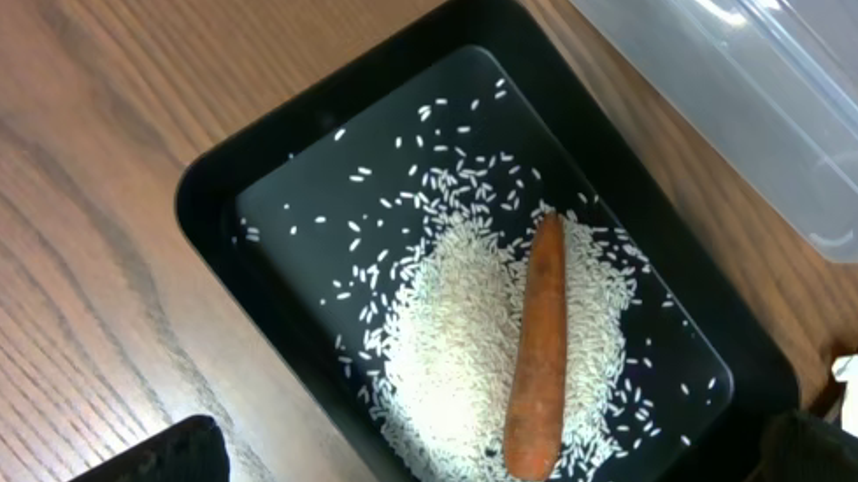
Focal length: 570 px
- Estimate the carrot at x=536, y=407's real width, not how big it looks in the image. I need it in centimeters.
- 2.3 cm
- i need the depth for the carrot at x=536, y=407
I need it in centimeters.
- 26.4 cm
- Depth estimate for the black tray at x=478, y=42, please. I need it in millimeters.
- 304 mm
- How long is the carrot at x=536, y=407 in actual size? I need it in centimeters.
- 13.1 cm
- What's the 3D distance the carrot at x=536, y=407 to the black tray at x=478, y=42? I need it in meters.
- 0.189 m
